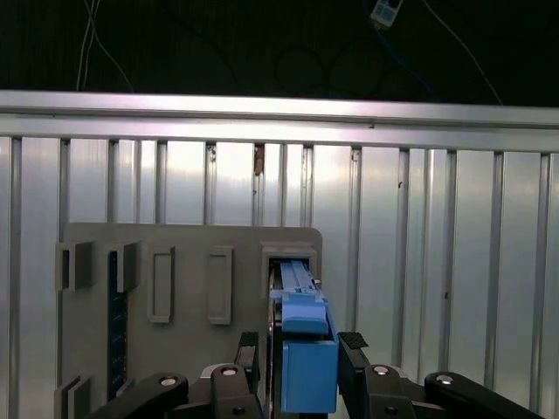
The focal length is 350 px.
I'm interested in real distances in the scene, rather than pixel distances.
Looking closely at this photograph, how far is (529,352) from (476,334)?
49 millimetres

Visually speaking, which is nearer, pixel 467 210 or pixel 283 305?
pixel 283 305

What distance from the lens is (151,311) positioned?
0.883ft

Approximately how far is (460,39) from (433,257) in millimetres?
1132

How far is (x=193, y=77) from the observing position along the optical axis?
1.123 meters

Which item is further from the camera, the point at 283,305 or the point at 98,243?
the point at 98,243

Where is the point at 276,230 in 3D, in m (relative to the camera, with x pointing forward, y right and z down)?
(0.280, -0.001, 0.014)

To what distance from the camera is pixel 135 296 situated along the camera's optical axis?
278mm

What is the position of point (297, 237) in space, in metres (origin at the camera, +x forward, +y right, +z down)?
(0.281, 0.016, 0.020)

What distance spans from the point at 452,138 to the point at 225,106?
190 millimetres

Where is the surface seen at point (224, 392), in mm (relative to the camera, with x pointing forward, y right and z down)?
(100, -15, 52)

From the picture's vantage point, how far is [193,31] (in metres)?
1.120

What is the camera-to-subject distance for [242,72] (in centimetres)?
112.1

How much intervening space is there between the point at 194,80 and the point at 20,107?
35.86 inches

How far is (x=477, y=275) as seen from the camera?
29.2 cm

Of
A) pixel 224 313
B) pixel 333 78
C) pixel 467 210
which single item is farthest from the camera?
pixel 333 78

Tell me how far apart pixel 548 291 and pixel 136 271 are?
13.57 inches

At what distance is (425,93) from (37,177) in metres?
1.145

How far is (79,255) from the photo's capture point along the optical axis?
26.2 centimetres

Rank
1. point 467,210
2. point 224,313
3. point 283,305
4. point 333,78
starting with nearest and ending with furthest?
point 283,305 < point 224,313 < point 467,210 < point 333,78

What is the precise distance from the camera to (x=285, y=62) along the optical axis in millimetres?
1120

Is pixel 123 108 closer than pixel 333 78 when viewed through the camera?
Yes

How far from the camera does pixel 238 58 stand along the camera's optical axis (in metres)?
1.120
